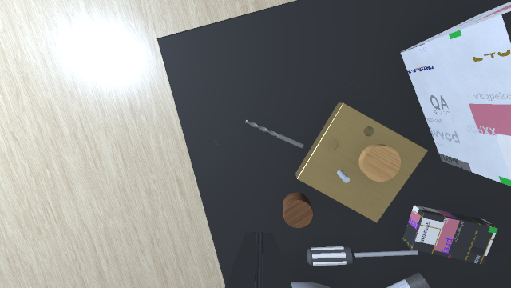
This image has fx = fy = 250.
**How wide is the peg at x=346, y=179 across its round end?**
0.6 centimetres

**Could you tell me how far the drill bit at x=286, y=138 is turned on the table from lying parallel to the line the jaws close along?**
23°

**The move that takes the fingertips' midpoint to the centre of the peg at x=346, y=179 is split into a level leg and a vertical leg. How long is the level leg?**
7.6 centimetres

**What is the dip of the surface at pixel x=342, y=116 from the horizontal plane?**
0°

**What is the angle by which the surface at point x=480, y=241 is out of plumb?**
90°

